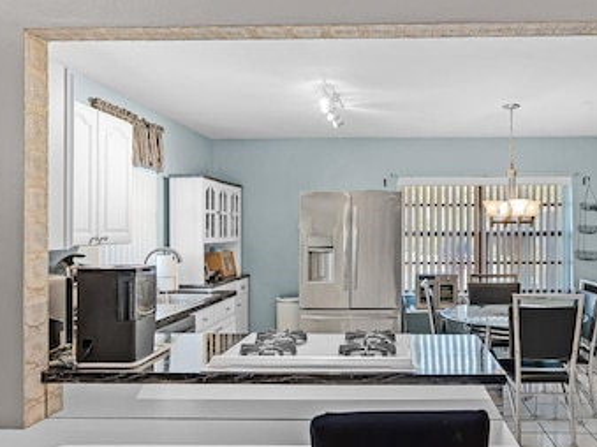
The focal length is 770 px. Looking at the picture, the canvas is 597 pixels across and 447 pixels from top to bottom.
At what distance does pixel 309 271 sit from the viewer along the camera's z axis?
22.3 ft

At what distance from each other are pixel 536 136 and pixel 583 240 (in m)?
1.26

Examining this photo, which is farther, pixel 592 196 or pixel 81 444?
pixel 592 196

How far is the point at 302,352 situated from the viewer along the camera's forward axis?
2664 mm

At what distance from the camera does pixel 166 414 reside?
8.28ft

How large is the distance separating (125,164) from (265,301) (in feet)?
14.9

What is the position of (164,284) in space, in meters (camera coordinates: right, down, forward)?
(-1.10, 0.51, 6.52)

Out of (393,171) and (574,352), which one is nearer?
(574,352)

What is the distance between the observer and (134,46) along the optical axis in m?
4.58

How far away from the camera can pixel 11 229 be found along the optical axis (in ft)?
7.72

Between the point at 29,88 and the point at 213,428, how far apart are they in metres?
1.16

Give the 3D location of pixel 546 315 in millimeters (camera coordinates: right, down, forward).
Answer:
(1638, 610, 4912)

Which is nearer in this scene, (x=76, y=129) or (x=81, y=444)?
(x=81, y=444)

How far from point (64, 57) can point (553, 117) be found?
4256 mm

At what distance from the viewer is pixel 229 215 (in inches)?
316

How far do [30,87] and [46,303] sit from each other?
2.15 feet

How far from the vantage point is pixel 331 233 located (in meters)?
6.74

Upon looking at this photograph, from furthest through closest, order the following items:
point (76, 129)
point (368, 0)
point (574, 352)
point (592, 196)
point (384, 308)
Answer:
point (592, 196), point (384, 308), point (574, 352), point (76, 129), point (368, 0)

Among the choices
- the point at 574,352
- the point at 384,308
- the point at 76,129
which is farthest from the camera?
the point at 384,308

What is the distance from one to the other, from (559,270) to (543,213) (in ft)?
2.16

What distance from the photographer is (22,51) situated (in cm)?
236

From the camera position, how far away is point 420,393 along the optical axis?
2457 millimetres

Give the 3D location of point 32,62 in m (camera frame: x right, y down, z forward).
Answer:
(-0.78, -0.48, 2.40)
